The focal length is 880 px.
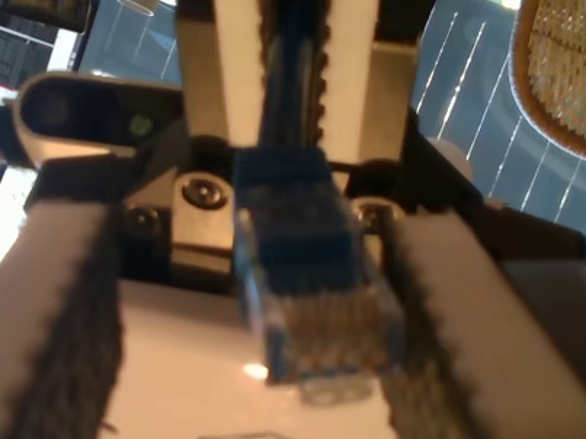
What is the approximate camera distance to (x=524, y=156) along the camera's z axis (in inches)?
105.91

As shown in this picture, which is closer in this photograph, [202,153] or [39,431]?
[39,431]

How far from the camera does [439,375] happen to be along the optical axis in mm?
84

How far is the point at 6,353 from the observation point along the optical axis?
7.6 cm

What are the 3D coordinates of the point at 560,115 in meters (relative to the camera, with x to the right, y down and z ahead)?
(0.618, -0.240, 2.089)

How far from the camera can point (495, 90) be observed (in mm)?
2694

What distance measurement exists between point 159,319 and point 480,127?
104.68 inches

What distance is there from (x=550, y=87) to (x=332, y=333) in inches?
82.89

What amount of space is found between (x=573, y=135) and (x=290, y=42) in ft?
6.755

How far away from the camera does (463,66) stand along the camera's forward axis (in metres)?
2.713

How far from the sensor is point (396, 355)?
0.300 ft

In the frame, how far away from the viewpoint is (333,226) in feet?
0.335

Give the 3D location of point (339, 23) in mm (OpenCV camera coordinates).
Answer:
(7, -28, 128)

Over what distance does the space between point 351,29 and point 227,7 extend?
0.71 inches

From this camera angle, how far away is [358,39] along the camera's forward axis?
0.130 meters

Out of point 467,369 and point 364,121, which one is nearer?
point 467,369

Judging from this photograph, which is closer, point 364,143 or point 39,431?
point 39,431

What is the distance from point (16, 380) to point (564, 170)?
272.9 centimetres

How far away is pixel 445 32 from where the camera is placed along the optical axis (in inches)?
107.10

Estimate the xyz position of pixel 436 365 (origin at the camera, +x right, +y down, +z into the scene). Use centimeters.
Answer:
(1.3, 1.4, 8.3)
